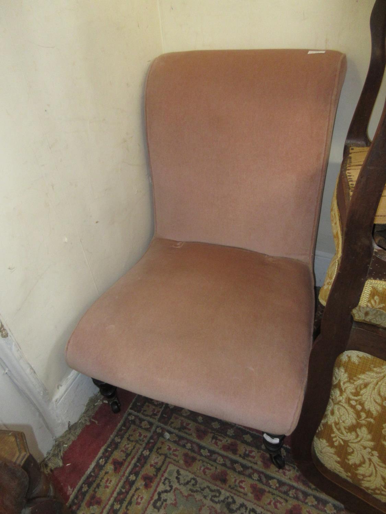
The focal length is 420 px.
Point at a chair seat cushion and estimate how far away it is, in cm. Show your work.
Position in the image: (204, 332)
Edge pixels: (81, 320), (309, 345)
Span in the image = √((309 - 81)² + (345 - 320)²) = 229 px
Real span ≈ 50.9 cm
Distance from the camera = focal length × real span / span in the image = 420 × 50.9 / 229 = 93.4 cm
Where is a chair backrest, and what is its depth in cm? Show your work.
Position in the image: (241, 145)
Edge pixels: (230, 245), (254, 51)
Span in the image = √((254 - 230)² + (245 - 51)²) = 195 px
Real span ≈ 49.1 cm
Distance from the camera = focal length × real span / span in the image = 420 × 49.1 / 195 = 105.8 cm
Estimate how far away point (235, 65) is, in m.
1.011
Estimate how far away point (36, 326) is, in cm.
96.4
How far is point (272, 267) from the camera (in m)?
1.076
